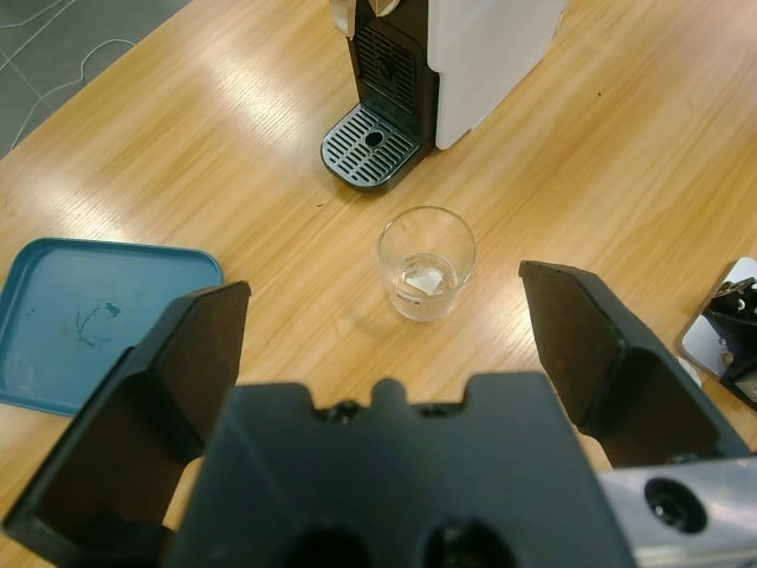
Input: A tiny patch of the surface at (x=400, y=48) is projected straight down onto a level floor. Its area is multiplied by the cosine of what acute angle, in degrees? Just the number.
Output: 88
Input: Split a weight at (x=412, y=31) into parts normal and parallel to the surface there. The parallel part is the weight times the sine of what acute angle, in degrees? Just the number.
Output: 89
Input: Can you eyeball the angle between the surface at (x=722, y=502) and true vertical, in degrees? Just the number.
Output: 53
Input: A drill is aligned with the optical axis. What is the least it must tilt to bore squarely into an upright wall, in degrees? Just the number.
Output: 70
